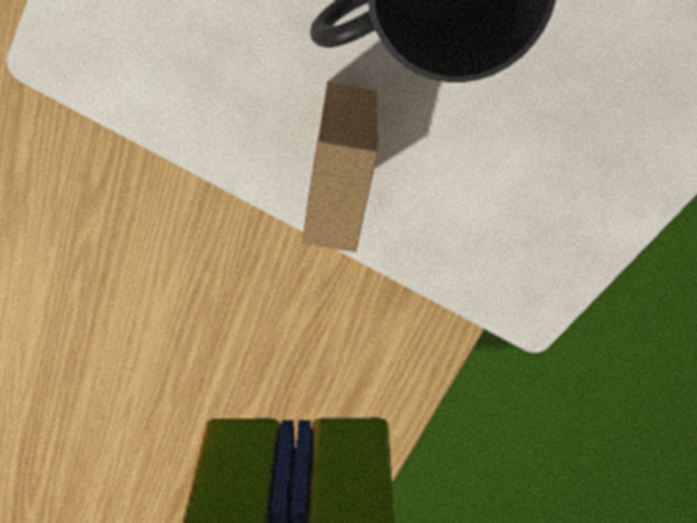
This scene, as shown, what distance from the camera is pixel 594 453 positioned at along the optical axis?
1.636m

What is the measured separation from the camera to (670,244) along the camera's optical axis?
135.2 centimetres

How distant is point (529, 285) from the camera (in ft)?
1.788

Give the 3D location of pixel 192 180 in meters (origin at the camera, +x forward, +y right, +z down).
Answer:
(0.506, -0.107, -0.055)

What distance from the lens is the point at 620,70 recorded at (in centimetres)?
46.0

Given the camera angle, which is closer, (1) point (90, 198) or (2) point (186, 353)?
(1) point (90, 198)

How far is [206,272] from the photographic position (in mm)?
545

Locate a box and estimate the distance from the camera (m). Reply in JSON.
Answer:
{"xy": [341, 167], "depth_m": 0.393}

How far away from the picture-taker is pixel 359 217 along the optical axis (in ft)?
1.340

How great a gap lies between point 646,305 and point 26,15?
1.263m

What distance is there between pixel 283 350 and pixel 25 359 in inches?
8.19

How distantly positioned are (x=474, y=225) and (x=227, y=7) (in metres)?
0.218

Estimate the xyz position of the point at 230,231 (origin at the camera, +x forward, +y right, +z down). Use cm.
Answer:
(52.7, -8.4, -2.1)

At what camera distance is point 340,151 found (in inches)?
15.29

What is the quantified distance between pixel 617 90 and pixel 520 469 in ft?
4.426

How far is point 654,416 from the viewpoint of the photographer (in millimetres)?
1574
